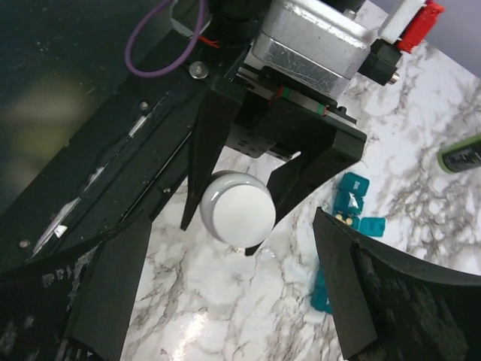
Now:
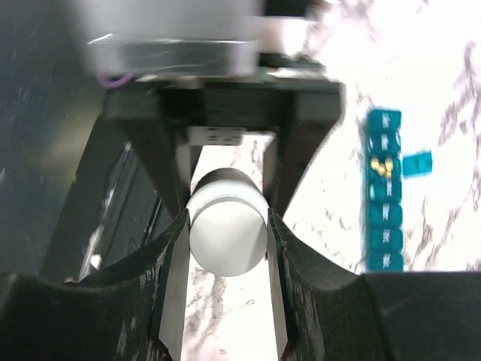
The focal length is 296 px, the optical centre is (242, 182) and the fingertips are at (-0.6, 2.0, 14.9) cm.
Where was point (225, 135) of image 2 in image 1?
[254, 144]
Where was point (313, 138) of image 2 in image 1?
[332, 167]
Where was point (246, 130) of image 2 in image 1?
[273, 147]
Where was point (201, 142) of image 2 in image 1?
[230, 143]
